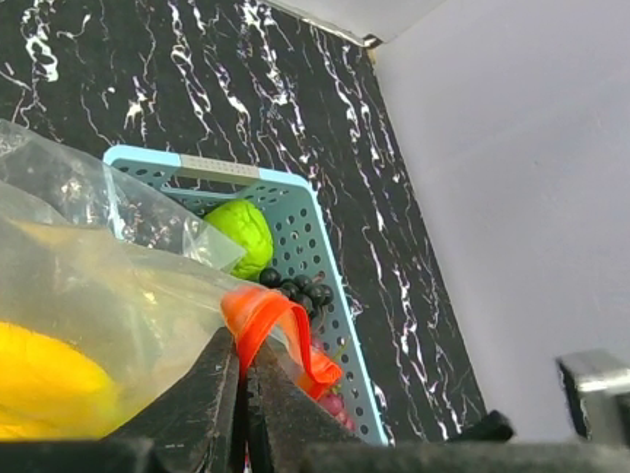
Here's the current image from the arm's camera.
Do you think pixel (452, 337) or pixel (601, 400) is closer to the camera? pixel (601, 400)
Pixel (452, 19) — depth (inches)? Round it. 35
Of the two, pixel (290, 25) and pixel (279, 415), which is closest to the camera? pixel (279, 415)
Is pixel (498, 145) less than 20 in from the camera? Write 1 for yes and 0 for no. 0
Can you estimate how far pixel (452, 19) is from pixel (452, 337) (inches)? Round it. 19
How much distance separates the camera from pixel (474, 140) (inches)? Round it. 34
what is distance between pixel (290, 25) and pixel (279, 415)
(in inches) Round it. 30
how far is it pixel (498, 145) to pixel (601, 400)
(in inches) Round it. 25
